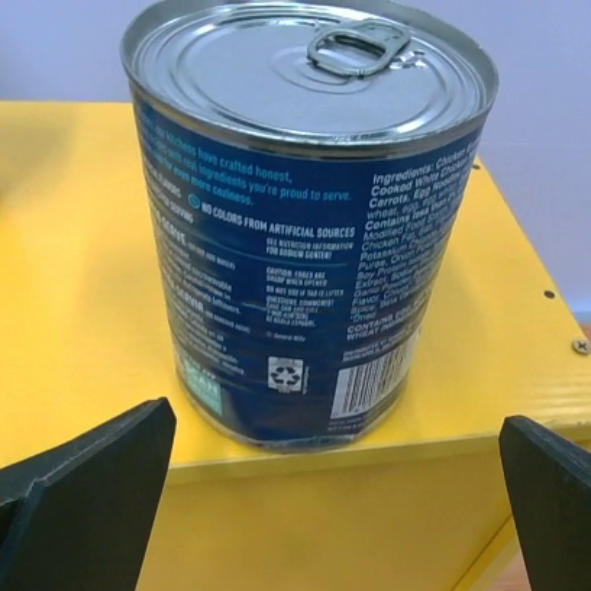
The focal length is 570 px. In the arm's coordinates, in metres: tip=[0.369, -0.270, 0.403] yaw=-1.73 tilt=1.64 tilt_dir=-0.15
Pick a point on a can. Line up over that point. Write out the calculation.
Can: pixel (309, 131)
Spot straight below the gripper: (321, 497)
Gap right in the image ≈ -0.015 m
Gap up in the image ≈ 0.021 m
Image right, in the arm's axes = (cos(yaw), sin(yaw)) = (cos(-1.73), sin(-1.73)) = (-0.159, -0.987)
Image up, in the arm's axes = (-sin(yaw), cos(yaw)) = (0.987, -0.159)
Move = gap right · image right + gap up · image up = -0.015 · (-0.159, -0.987) + 0.021 · (0.987, -0.159) = (0.023, 0.011) m
Goal = tip + move = (0.369, -0.270) + (0.023, 0.011) = (0.392, -0.259) m
Length of the move = √(0.023² + 0.011²) = 0.025 m
Lined up already (within 0.02 m)? 0.025 ≥ 0.02, so no
